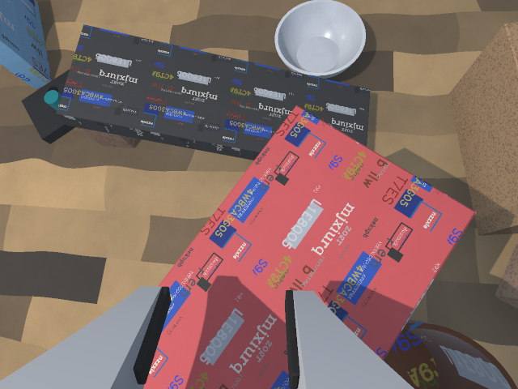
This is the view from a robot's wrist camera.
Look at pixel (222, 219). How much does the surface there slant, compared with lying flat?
0°

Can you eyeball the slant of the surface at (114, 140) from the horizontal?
90°

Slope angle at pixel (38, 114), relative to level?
0°

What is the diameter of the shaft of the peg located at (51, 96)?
0.015 meters

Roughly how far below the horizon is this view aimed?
74°

